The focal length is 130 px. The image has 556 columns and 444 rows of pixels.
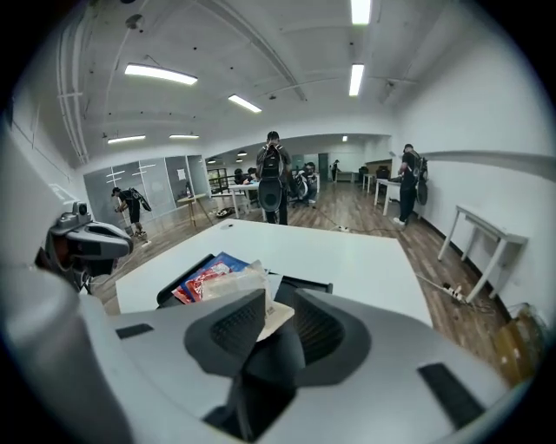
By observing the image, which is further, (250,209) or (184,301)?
(250,209)

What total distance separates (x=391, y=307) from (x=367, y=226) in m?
2.323

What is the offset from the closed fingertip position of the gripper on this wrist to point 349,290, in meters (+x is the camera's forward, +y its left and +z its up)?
(0.131, -0.152, -0.081)

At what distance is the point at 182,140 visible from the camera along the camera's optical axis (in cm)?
405.1

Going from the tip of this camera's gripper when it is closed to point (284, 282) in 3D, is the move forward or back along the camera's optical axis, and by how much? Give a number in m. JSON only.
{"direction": "forward", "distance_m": 0.088}

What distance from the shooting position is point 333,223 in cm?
233.9

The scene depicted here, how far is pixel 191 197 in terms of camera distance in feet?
7.855

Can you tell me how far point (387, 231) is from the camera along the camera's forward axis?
6.038ft

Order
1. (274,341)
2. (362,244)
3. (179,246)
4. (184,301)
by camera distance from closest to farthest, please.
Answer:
(274,341), (184,301), (362,244), (179,246)

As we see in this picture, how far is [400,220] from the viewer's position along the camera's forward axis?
2074mm

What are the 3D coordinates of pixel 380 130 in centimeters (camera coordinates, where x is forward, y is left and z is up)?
(279.1, -295.6, 279.8)

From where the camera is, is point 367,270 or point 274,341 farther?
point 367,270

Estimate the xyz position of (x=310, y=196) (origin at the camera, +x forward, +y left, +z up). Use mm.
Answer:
(3444, -842, 785)

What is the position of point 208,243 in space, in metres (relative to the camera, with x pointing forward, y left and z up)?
(0.468, 0.274, -0.068)

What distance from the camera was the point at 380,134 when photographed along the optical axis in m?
2.895

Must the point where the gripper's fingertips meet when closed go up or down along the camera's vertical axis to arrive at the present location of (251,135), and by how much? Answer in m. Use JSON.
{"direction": "up", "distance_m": 3.256}

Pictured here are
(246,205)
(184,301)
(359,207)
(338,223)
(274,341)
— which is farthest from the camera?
(246,205)

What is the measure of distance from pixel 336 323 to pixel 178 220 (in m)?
4.431

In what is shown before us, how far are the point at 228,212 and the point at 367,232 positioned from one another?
3113mm

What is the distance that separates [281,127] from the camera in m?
3.727

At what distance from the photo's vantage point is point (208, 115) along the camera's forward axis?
11.772 feet

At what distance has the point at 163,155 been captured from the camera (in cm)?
364.0

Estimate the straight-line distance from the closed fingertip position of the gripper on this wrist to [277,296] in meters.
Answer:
0.082

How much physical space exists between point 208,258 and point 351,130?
15.532 feet

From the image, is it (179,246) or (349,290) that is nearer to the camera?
(349,290)

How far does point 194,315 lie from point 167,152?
6275 millimetres

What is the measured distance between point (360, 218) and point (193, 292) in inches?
113.95
